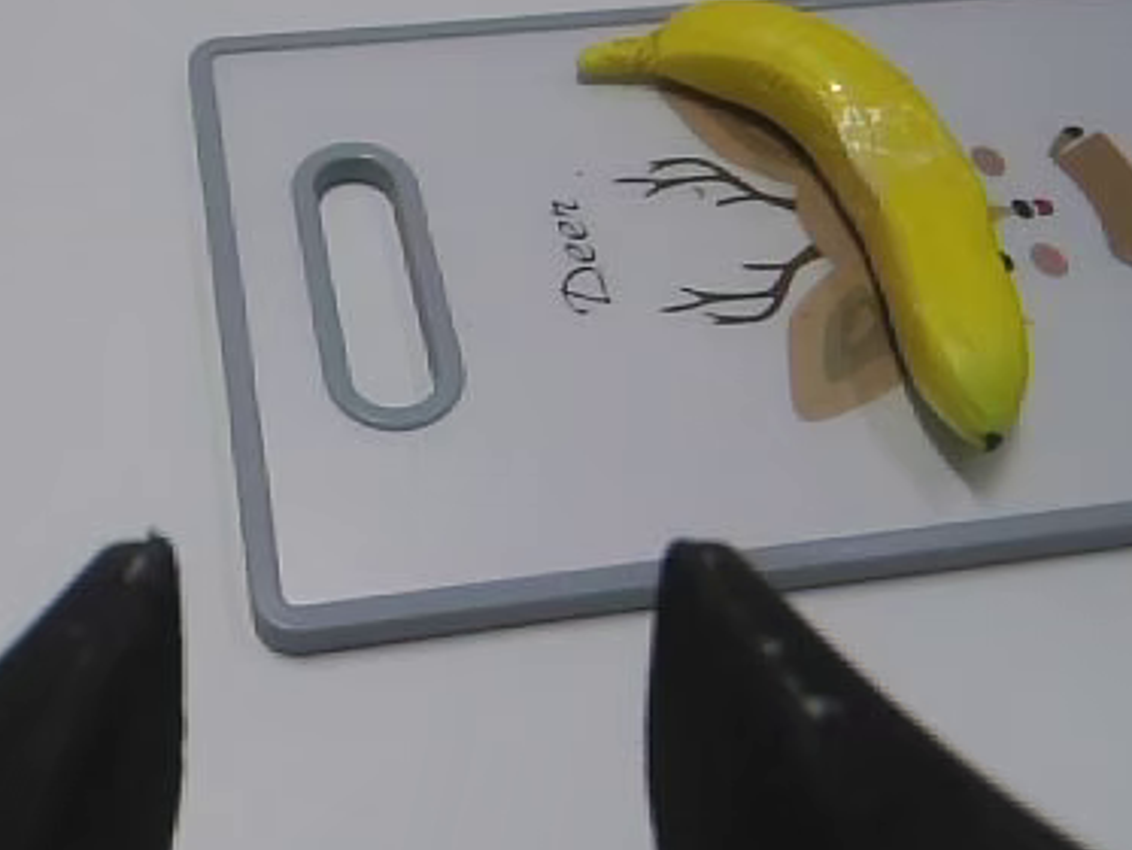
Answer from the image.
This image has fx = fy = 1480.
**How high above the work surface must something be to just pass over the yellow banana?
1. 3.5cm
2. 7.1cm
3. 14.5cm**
1.

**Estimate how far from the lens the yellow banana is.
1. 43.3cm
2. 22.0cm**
1.

